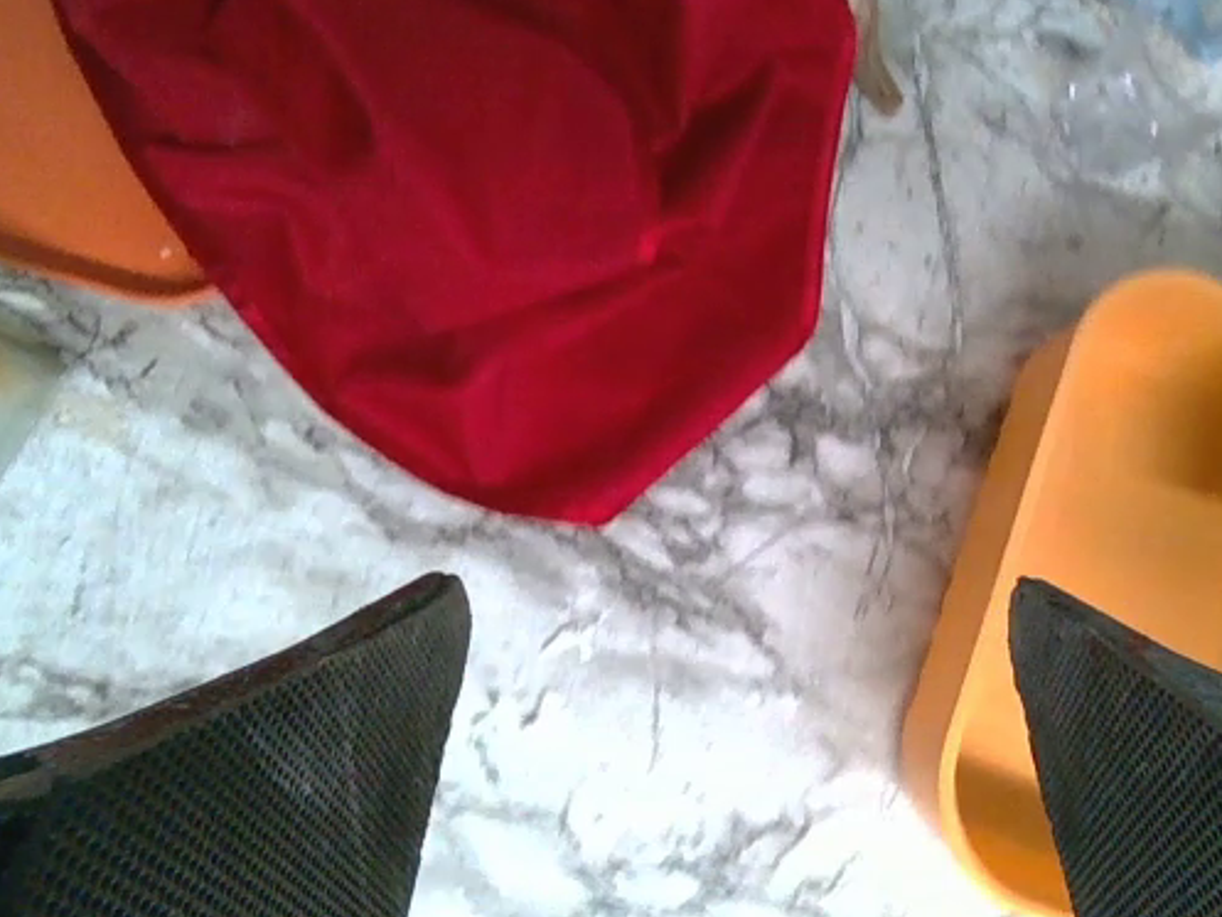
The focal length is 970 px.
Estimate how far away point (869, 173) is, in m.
0.41
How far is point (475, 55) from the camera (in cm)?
29.7
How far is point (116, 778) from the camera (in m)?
0.07
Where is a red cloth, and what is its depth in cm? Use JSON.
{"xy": [490, 146], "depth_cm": 30.4}
